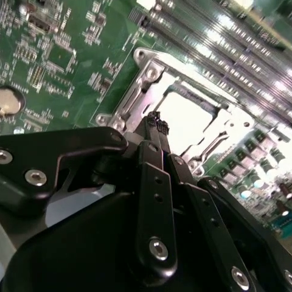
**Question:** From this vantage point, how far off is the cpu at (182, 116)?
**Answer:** I'd say 17.3 cm.

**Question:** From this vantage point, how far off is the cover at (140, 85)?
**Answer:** I'd say 16.2 cm.

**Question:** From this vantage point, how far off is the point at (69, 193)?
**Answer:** I'd say 10.0 cm.

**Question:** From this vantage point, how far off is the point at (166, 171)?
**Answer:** I'd say 12.1 cm.

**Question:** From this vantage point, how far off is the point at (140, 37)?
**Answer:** I'd say 15.2 cm.

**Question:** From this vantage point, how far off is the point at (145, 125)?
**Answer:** I'd say 14.7 cm.

